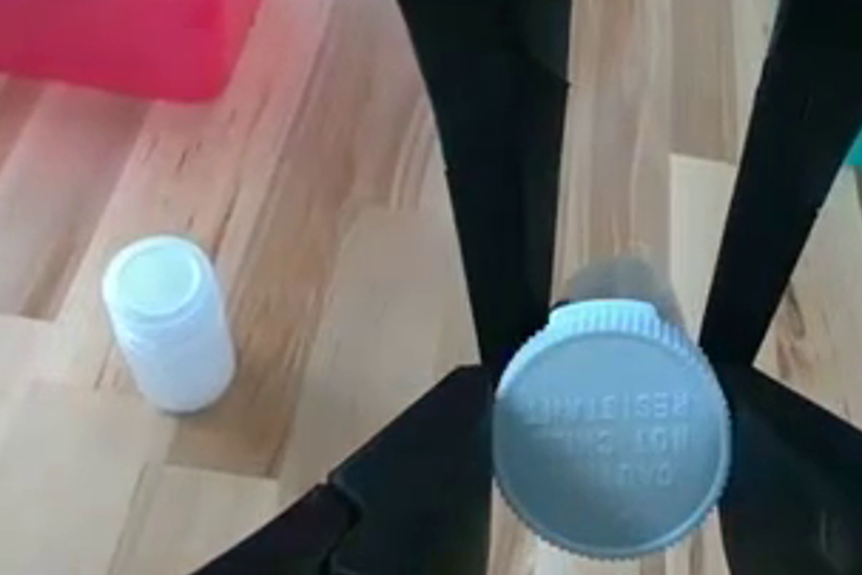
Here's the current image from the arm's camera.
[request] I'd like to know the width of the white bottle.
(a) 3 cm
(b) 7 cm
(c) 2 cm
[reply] (a)
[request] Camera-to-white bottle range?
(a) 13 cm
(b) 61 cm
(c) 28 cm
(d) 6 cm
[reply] (c)
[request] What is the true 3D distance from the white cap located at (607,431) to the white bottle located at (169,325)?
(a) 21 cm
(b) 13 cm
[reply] (a)
